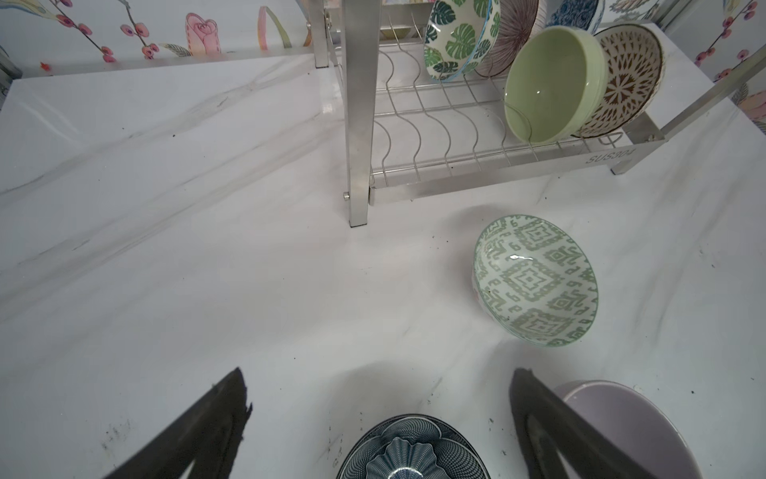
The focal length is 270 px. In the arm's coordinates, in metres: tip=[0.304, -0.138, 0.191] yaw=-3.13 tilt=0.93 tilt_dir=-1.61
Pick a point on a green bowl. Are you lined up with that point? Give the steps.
Green bowl: pixel (557, 75)
Where the gripper would land, going straight down: (362, 380)
Error right in the picture ≈ 0.204 m
Error up in the picture ≈ 0.276 m
Picture right, in the arm's axes = (cos(yaw), sin(yaw)) = (cos(-3.13), sin(-3.13)) = (-1.000, -0.012)
Picture up, in the arm's axes = (-sin(yaw), cos(yaw)) = (0.012, -1.000)
Move = error right × picture right + error up × picture up = 0.204 × (-1.000, -0.012) + 0.276 × (0.012, -1.000) = (-0.201, -0.278) m
Target = tip + move = (0.304, -0.138) + (-0.201, -0.278) = (0.103, -0.416) m
Distance to move = √((-0.201)² + (-0.278)²) = 0.343 m
Lined up (within 0.02 m)? 0.343 ≥ 0.02, so no
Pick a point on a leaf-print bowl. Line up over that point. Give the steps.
Leaf-print bowl: pixel (464, 22)
Where the gripper would land, going straight down: (362, 380)
Error right in the picture ≈ 0.133 m
Error up in the picture ≈ 0.417 m
Picture right, in the arm's axes = (cos(yaw), sin(yaw)) = (cos(-3.13), sin(-3.13)) = (-1.000, -0.012)
Picture up, in the arm's axes = (-sin(yaw), cos(yaw)) = (0.012, -1.000)
Move = error right × picture right + error up × picture up = 0.133 × (-1.000, -0.012) + 0.417 × (0.012, -1.000) = (-0.128, -0.419) m
Target = tip + move = (0.304, -0.138) + (-0.128, -0.419) = (0.176, -0.557) m
Distance to move = √((-0.128)² + (-0.419)²) = 0.438 m
Lined up already (within 0.02 m)? 0.438 ≥ 0.02, so no
